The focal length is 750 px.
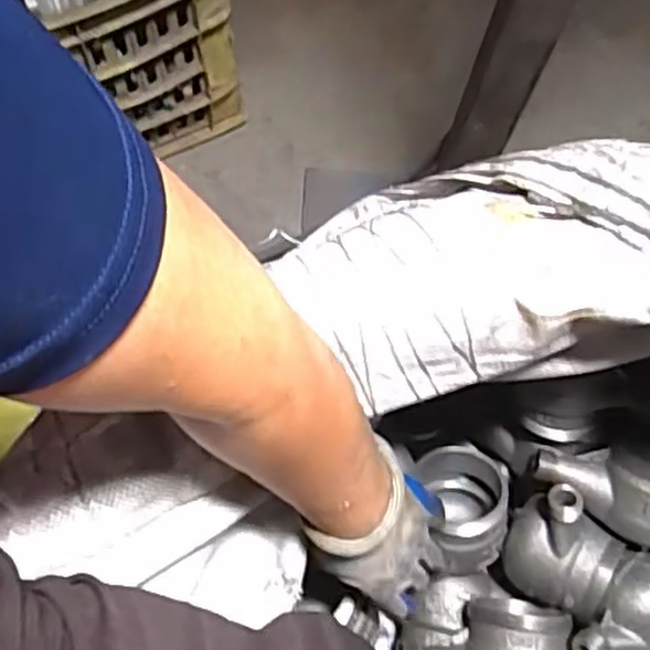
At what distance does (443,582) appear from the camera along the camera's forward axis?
0.638 metres

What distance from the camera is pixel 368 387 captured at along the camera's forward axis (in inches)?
16.75

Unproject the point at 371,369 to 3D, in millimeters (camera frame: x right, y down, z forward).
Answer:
(26, 24, 416)

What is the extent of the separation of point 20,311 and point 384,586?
0.379 m

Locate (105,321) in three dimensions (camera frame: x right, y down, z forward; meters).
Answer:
(-0.060, -0.001, 0.205)

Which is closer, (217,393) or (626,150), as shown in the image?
(217,393)

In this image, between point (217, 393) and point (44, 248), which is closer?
point (44, 248)

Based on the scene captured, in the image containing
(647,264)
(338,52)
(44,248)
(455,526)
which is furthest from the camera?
(338,52)

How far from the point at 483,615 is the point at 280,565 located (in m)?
0.188

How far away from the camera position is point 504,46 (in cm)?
57.8

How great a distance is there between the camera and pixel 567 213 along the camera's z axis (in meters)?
0.406

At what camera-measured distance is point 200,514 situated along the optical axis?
42.3 centimetres

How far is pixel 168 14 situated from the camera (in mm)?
824

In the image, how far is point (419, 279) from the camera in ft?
1.297

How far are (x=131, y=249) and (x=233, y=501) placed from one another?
26.0cm

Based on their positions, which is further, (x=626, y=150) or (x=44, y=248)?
(x=626, y=150)

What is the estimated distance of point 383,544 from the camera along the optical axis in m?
0.458

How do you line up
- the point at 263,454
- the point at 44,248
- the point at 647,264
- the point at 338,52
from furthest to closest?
the point at 338,52
the point at 647,264
the point at 263,454
the point at 44,248

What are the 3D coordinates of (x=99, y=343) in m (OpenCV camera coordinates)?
(-0.063, 0.005, 0.209)

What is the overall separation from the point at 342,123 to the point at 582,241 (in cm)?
73.5

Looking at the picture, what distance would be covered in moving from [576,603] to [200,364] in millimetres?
452

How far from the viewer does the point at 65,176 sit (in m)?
0.173

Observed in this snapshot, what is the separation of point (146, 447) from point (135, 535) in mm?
47
